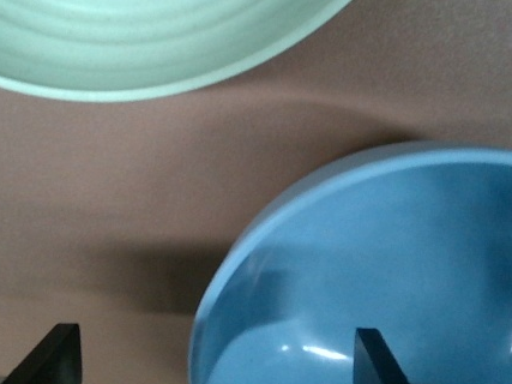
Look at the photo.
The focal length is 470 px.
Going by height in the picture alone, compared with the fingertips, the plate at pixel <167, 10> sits higher.
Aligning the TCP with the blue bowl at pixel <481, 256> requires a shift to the right.
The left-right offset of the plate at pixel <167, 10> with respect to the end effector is 1.4 centimeters to the left.
